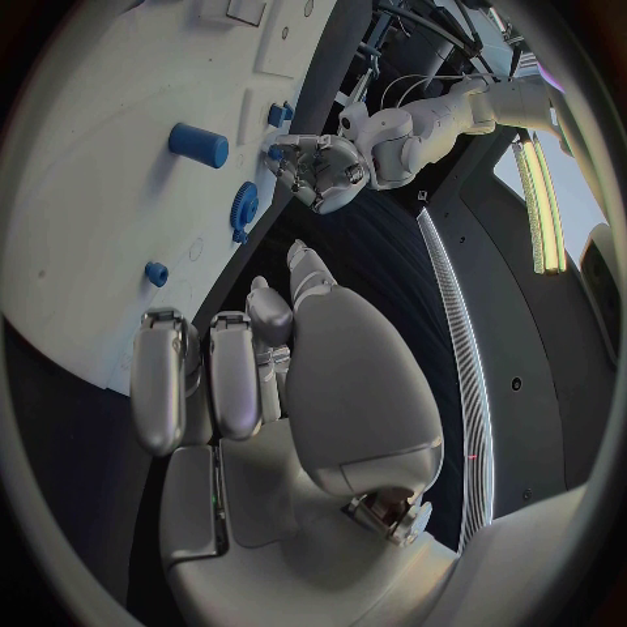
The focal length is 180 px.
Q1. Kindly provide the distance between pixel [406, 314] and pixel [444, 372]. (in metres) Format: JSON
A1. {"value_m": 0.510}

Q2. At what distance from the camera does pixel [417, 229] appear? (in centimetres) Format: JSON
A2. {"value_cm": 219.0}

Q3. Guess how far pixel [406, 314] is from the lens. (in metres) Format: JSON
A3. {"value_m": 1.156}

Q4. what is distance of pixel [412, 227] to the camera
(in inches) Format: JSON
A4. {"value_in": 81.7}

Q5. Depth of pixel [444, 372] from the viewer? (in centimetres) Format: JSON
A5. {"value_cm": 109.5}

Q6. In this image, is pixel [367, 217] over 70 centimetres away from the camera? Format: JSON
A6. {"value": true}

